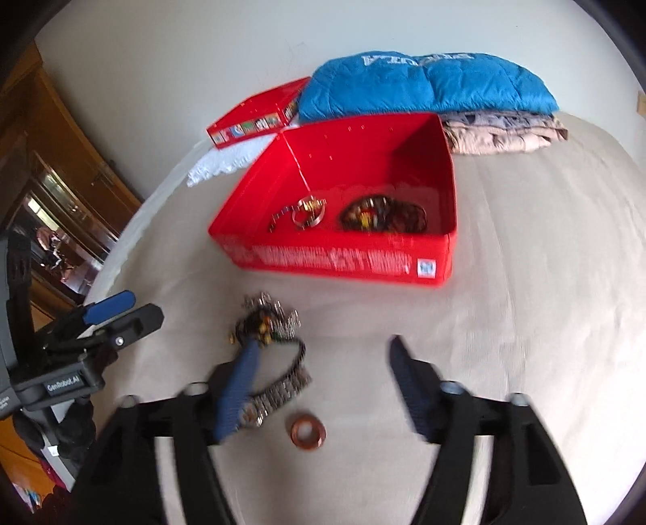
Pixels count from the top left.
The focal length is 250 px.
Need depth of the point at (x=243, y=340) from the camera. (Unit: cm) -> 23.8 cm
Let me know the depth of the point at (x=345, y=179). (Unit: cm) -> 33.6 cm
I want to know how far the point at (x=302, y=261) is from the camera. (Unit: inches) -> 9.3 in
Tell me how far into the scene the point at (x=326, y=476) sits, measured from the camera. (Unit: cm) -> 14.9 cm
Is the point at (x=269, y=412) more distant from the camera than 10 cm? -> Yes
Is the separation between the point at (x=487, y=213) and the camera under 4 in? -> No
